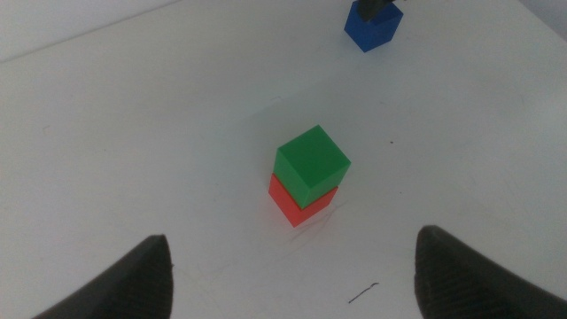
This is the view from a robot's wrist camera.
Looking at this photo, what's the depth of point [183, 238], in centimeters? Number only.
41.4
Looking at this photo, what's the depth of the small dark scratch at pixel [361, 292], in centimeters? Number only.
40.2
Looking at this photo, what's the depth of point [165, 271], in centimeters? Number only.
11.3
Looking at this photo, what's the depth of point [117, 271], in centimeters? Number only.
9.4
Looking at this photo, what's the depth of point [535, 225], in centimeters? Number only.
45.7
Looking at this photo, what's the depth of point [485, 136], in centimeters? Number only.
51.4
